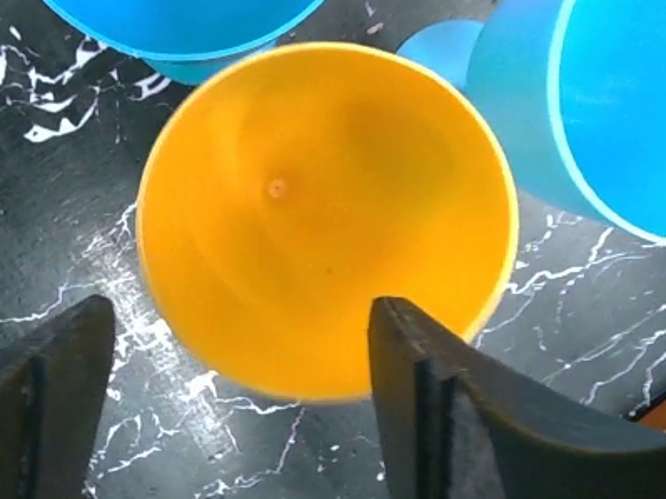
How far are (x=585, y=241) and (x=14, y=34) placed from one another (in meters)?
0.29

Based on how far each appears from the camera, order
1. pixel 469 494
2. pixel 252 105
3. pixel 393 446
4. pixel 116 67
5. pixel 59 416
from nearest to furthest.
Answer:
pixel 469 494, pixel 59 416, pixel 393 446, pixel 252 105, pixel 116 67

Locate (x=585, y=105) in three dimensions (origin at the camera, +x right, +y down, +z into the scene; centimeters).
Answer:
(8.7, -5.0, 23.3)

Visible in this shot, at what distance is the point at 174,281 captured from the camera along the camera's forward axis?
0.15 metres

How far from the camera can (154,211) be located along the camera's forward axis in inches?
5.58

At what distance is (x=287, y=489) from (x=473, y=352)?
253 mm

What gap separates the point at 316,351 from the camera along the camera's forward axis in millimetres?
169

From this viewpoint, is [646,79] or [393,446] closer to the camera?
[393,446]

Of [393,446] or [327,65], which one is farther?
[327,65]

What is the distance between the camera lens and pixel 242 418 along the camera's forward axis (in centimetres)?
32.2

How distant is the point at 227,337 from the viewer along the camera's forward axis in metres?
0.16

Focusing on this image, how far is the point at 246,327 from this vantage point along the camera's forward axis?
0.17 meters

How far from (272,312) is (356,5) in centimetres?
17.6

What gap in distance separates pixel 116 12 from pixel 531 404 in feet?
0.42

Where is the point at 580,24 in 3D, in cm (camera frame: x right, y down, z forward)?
(8.2, -7.5, 22.4)

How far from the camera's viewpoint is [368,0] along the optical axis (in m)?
0.30

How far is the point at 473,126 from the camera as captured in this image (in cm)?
15.0

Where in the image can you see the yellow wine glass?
(326, 219)
